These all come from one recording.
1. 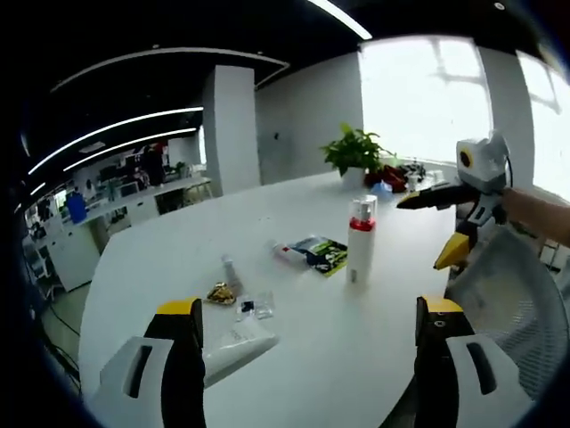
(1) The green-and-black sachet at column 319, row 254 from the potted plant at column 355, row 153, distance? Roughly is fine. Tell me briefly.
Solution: Best guess: 0.69 m.
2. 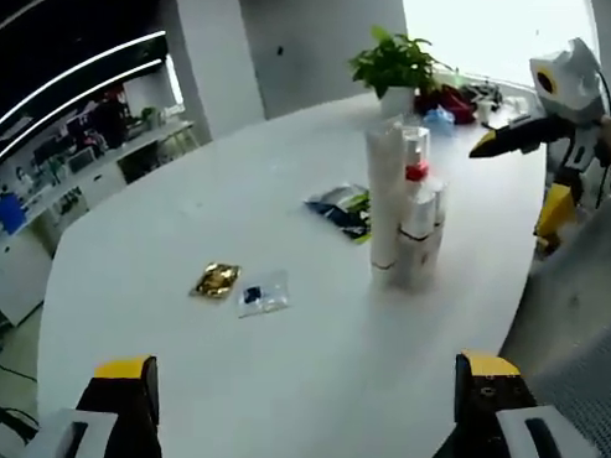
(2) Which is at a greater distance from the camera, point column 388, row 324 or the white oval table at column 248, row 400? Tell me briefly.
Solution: I'd go with point column 388, row 324.
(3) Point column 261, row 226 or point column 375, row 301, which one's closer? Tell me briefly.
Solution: Pretty sure it's point column 375, row 301.
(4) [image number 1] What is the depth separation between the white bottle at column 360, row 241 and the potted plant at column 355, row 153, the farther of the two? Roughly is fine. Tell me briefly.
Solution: The potted plant at column 355, row 153 is farther by 0.64 m.
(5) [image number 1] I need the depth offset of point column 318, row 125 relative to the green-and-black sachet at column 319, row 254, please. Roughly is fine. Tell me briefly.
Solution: Point column 318, row 125 is farther by 2.16 m.
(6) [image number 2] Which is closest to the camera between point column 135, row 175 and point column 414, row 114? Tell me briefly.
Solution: I'd say point column 414, row 114.
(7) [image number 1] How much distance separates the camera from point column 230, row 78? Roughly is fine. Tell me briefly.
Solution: About 2.07 m from the camera.
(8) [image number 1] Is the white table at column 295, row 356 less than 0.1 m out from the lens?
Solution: No.
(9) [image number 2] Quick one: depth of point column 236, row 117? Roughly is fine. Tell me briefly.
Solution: Roughly 2.68 m from the viewpoint.
